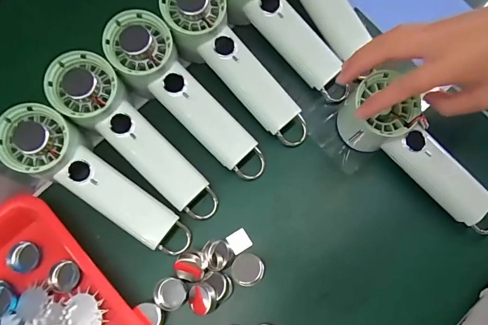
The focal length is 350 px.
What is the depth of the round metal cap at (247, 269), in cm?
35.3
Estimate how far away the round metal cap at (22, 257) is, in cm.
35.9
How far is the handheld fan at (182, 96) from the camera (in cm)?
36.6
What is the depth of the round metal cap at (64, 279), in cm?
35.7
